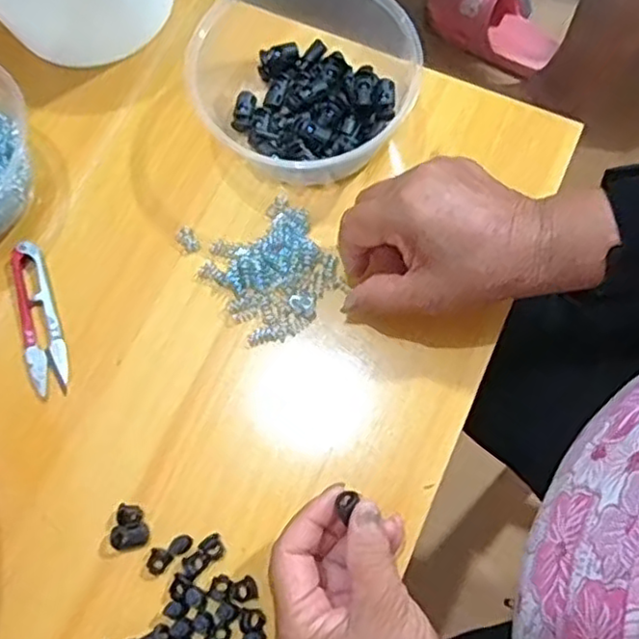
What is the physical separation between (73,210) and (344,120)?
190 mm

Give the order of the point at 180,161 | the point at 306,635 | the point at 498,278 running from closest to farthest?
1. the point at 306,635
2. the point at 498,278
3. the point at 180,161

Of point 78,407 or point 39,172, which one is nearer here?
point 78,407

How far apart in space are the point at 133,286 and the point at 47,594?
0.19m

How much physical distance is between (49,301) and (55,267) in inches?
0.90

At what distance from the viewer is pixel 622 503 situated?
29.4cm

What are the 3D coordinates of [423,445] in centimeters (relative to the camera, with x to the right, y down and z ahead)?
(6.3, 7.6, 39.6)

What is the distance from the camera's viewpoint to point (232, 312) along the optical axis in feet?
1.42

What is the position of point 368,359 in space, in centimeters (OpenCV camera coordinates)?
(3.1, 2.6, 42.0)

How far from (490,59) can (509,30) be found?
63 mm

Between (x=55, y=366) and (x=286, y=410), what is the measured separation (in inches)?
5.82

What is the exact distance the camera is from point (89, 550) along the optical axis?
0.39 meters

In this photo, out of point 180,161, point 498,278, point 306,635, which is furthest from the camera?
point 180,161

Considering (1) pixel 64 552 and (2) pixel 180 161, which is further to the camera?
(2) pixel 180 161

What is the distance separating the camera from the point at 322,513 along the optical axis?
1.127 feet

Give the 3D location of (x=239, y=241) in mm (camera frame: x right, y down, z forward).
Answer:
(-52, -51, 449)

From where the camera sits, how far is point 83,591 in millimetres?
385

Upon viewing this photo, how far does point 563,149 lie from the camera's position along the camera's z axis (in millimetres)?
454

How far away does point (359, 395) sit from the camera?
1.356ft

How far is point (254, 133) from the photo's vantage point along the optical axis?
1.512 feet

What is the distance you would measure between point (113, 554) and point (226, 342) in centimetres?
14.1

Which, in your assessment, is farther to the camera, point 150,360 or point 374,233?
point 150,360

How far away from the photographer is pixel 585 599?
0.29m
